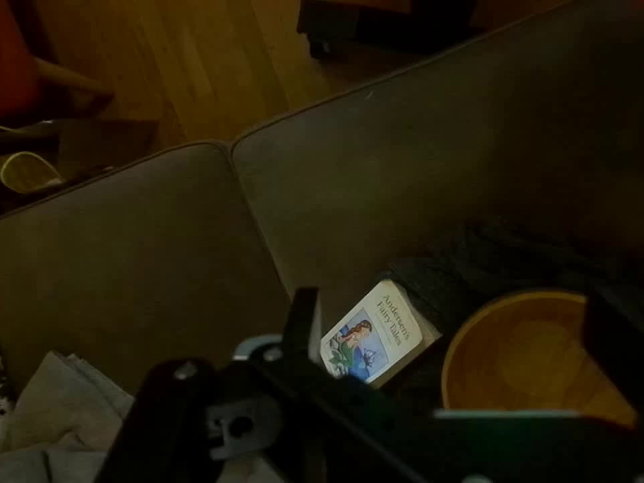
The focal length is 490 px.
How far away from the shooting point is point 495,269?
27.84 inches

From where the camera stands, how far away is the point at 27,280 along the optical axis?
0.951 meters

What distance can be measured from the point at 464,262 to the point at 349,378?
65.4 centimetres

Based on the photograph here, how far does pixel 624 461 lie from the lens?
71 millimetres

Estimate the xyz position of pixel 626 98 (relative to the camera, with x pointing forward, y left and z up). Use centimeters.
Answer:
(70.9, -45.9, 21.5)

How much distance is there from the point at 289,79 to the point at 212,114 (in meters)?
0.238

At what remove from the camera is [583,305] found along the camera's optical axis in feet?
2.027

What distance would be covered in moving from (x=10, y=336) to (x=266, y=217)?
1.801 feet

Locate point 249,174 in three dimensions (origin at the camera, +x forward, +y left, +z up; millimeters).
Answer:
(844, 121, 112)

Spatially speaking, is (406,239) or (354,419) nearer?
(354,419)

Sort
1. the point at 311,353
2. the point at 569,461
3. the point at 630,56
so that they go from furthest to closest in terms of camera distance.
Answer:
the point at 630,56 → the point at 311,353 → the point at 569,461

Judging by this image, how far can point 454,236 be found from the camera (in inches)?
29.73

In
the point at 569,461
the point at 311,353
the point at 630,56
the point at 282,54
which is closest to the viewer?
the point at 569,461

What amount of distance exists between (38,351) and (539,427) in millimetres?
1058

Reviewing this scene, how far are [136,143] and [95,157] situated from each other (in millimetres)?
150

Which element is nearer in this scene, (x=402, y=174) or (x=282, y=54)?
(x=402, y=174)

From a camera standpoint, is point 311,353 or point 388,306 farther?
point 388,306

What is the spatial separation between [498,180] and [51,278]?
0.806 meters

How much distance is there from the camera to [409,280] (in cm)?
73.9

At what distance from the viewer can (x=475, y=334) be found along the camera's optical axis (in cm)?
67.6

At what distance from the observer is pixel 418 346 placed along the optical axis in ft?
2.354

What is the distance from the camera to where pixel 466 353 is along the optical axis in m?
0.701

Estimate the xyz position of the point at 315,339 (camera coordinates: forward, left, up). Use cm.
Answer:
(14.1, 0.2, -2.8)
